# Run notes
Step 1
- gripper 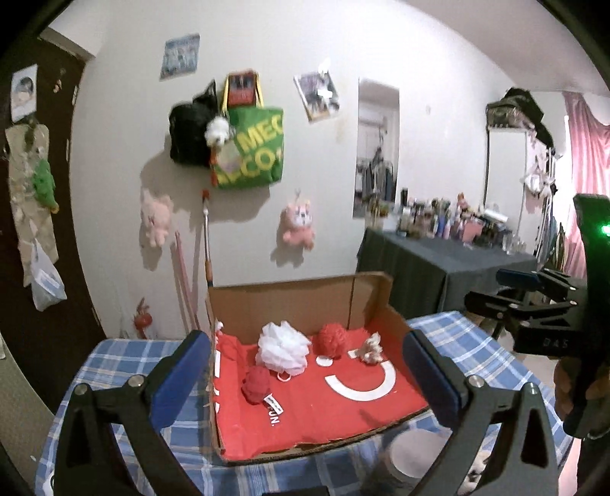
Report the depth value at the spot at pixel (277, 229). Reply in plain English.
Its depth is about 49.6 in.
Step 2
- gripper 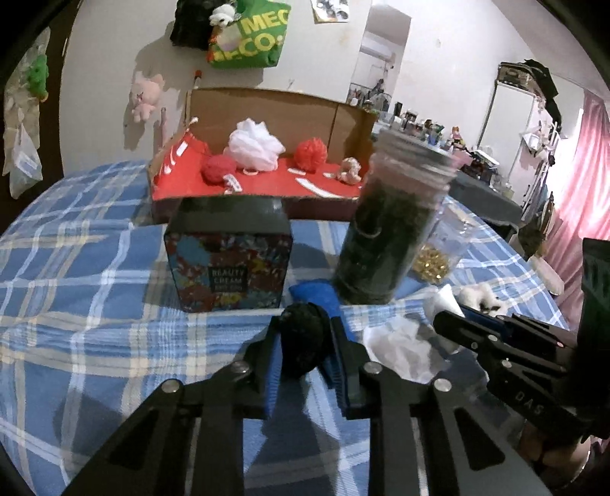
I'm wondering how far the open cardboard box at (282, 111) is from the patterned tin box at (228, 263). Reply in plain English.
Best guess: 15.0 in.
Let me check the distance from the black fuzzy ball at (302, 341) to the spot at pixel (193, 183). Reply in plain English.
My estimate is 9.7 in.
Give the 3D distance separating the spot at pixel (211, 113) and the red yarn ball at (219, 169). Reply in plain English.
That's roughly 6.5 in.
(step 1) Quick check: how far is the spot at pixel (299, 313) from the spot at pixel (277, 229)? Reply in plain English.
Best guess: 33.9 in.
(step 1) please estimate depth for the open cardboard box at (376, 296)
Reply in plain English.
Around 19.6 in.
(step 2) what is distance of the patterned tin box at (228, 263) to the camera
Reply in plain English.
The camera is 4.8 in from the patterned tin box at (228, 263).
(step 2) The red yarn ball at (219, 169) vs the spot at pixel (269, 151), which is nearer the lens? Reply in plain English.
That's the red yarn ball at (219, 169).
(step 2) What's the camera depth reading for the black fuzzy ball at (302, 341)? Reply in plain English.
About 4.1 in.
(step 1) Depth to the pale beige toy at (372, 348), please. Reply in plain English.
Around 16.3 in.
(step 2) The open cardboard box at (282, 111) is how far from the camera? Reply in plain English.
14.6 in or so.
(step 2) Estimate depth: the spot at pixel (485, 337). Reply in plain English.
Close to 4.4 in.
